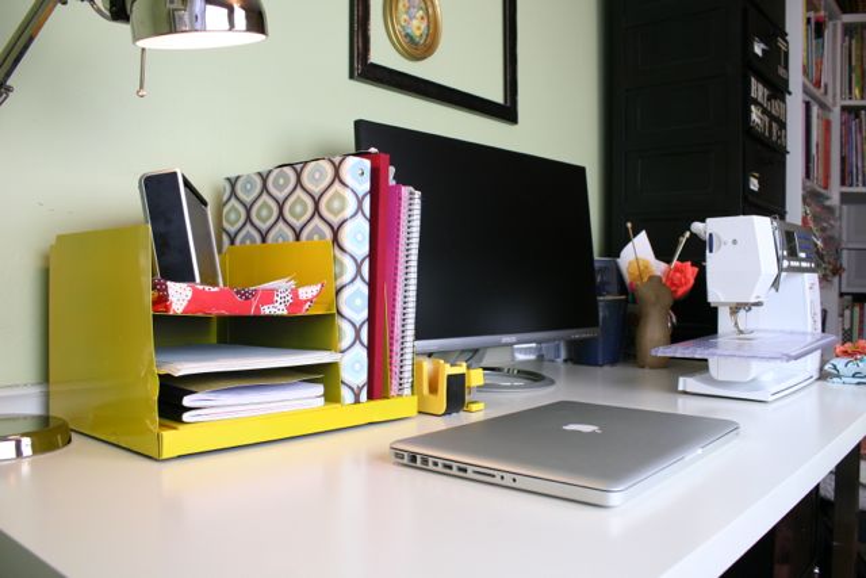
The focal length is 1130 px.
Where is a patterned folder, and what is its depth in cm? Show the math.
Position in the image: (315, 218)
Edges: (280, 167), (364, 399)
Apparent size = √((364 - 280)² + (399 - 167)²) = 247 px
Actual size ≈ 30.2 cm
Depth = focal length · actual size / apparent size = 1130 · 30.2 / 247 = 138.2 cm
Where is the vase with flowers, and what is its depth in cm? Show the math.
Position in the image: (655, 294)
Edges: (644, 233), (654, 367)
Apparent size = √((654 - 644)² + (367 - 233)²) = 134 px
Actual size ≈ 23.4 cm
Depth = focal length · actual size / apparent size = 1130 · 23.4 / 134 = 197.3 cm
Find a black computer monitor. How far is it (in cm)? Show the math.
Position in the image: (493, 242)
Edges: (368, 121), (563, 337)
Apparent size = √((563 - 368)² + (337 - 121)²) = 291 px
Actual size ≈ 43.7 cm
Depth = focal length · actual size / apparent size = 1130 · 43.7 / 291 = 169.7 cm
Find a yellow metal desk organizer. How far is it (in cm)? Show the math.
Position in the image: (130, 339)
Edges: (49, 328), (414, 398)
Apparent size = √((414 - 49)² + (398 - 328)²) = 372 px
Actual size ≈ 42.5 cm
Depth = focal length · actual size / apparent size = 1130 · 42.5 / 372 = 129.1 cm
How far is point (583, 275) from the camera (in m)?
1.903
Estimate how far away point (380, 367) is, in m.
1.405
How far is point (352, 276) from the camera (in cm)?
136.6
